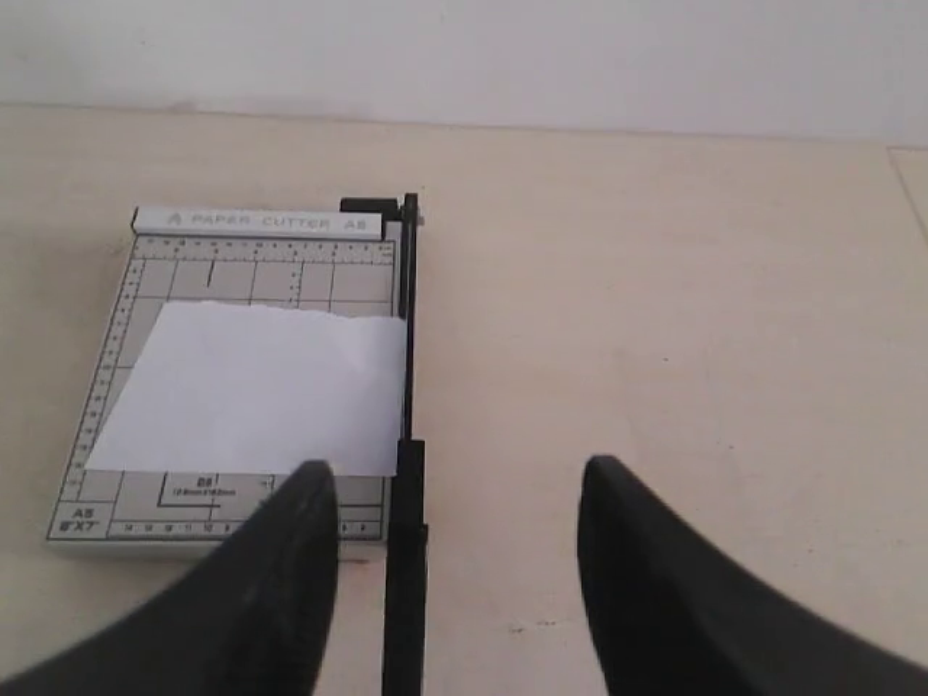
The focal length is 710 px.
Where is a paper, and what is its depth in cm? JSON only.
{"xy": [237, 390], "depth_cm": 42.1}
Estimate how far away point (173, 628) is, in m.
0.071
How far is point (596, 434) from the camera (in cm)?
45.3
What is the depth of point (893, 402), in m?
0.474
